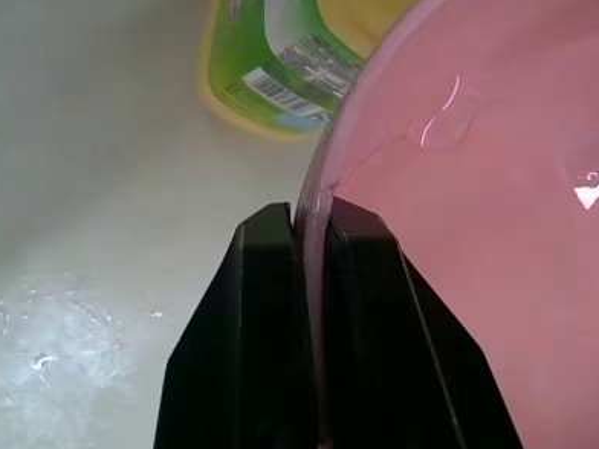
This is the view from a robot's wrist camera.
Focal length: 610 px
nearest to cam (the spot at (387, 155)|the spot at (566, 286)) = the spot at (387, 155)
more distant: the spot at (268, 298) or the spot at (448, 202) = the spot at (448, 202)
farther from camera (the spot at (416, 22) vs the spot at (543, 167)) = the spot at (543, 167)
distance between the spot at (576, 417) and the spot at (268, 298) = 0.119m
the spot at (576, 417) camera distance = 0.155m
